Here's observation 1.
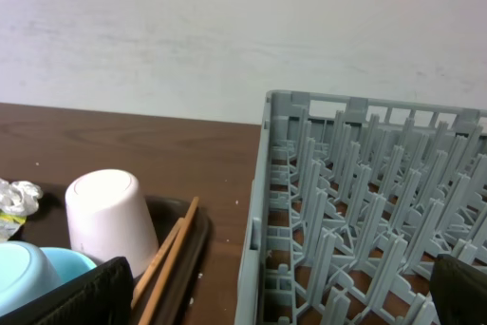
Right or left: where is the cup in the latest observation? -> left
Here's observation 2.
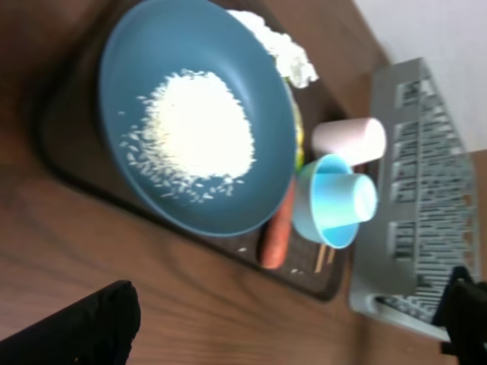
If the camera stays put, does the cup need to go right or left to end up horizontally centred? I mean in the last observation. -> left
